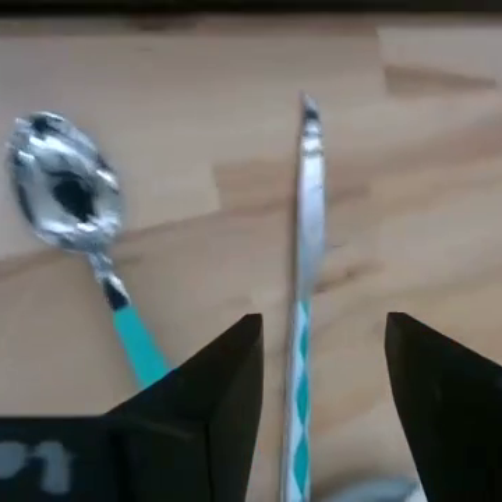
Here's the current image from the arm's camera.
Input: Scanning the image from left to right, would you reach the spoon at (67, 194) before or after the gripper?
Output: Before.
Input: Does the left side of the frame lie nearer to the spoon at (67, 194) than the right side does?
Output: Yes.
